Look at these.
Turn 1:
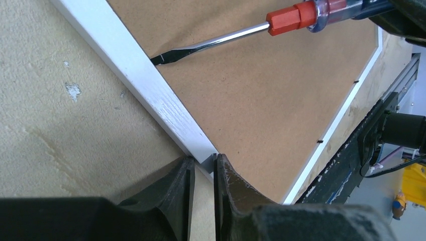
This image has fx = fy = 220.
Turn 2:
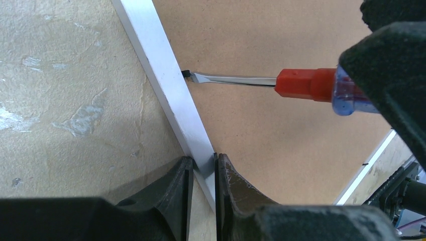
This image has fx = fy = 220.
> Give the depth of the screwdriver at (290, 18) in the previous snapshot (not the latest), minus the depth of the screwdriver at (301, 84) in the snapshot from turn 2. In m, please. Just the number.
0.029
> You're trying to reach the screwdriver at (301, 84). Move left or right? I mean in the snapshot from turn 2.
right
